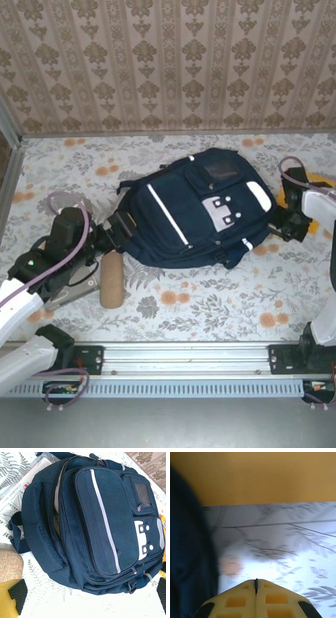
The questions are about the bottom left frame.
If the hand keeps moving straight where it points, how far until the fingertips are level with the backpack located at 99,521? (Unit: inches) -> 7.4 in
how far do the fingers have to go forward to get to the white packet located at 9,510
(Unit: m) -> 0.163 m
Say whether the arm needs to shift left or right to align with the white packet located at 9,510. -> left
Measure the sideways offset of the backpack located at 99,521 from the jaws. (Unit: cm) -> right: 1.6 cm
